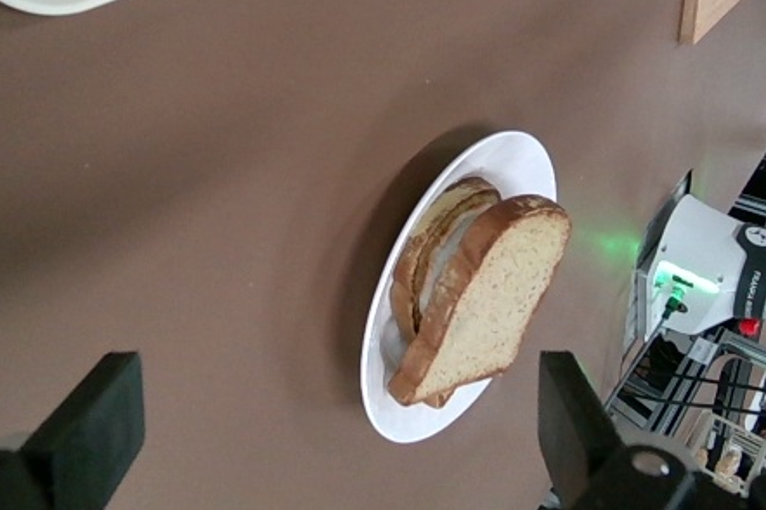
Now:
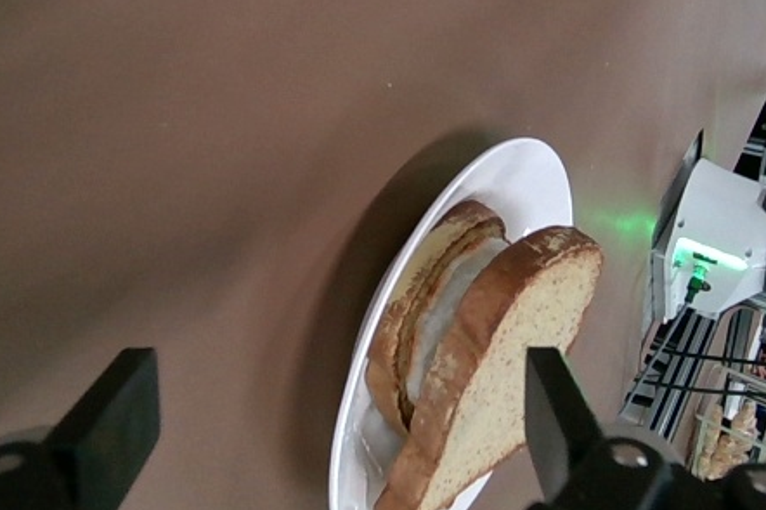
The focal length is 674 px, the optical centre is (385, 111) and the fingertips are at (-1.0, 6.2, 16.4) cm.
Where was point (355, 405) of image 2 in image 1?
[380, 313]
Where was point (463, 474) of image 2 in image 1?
[454, 373]
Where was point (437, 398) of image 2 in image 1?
[441, 301]
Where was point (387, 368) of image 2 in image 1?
[406, 284]
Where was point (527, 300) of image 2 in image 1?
[510, 239]
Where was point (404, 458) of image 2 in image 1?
[413, 348]
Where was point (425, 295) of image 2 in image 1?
[439, 234]
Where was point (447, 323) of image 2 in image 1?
[453, 253]
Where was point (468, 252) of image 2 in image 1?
[473, 210]
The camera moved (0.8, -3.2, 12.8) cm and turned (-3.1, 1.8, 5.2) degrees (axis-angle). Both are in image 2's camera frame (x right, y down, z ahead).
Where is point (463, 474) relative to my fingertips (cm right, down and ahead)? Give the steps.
In image 1: (454, 373)
Lens distortion: small
With the camera's turn undone = (454, 373) rotated by (3.1, -1.8, -5.2) degrees = (453, 325)
Disparity in y = 325 − 474 = -149 px
Pixels from centre = 325 − 111 = 214 px
Depth = (focal length × move down − pixels from centre × move ahead) ÷ disparity = (674 × (-3.2) − 214 × 12.8) ÷ (-149) = (-2156.8 − 2739.2) ÷ (-149) = -4896 ÷ (-149) = 32.9 cm
Right of the camera ≈ 3.9 cm
Down from the camera ≈ 17.9 cm
Offset = (right, down, depth) − fingertips = (3.9, 17.9, 32.9) − (-1.0, 6.2, 16.4) = (4.9, 11.7, 16.5) cm
Would closing now pinch that exact spot? no
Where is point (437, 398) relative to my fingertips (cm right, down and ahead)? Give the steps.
In image 1: (441, 301)
Lens distortion: small
With the camera's turn undone = (441, 301) rotated by (3.1, -1.8, -5.2) degrees = (434, 257)
Disparity in y = 257 − 398 = -141 px
Pixels from centre = 257 − 111 = 146 px
Depth = (focal length × move down − pixels from centre × move ahead) ÷ disparity = (674 × (-3.2) − 146 × 12.8) ÷ (-141) = (-2156.8 − 1868.8) ÷ (-141) = -4025.6 ÷ (-141) = 28.6 cm
Right of the camera = (x − centre x) × depth ÷ focal length = (437 − 385) × 28.6 ÷ 674 = 2.2 cm
Down from the camera = (y − centre y) × depth ÷ focal length = (398 − 111) × 28.6 ÷ 674 = 12.2 cm
Offset = (right, down, depth) − fingertips = (2.2, 12.2, 28.6) − (-1.0, 6.2, 16.4) = (3.2, 6.0, 12.2) cm
Would closing now pinch that exact spot? no
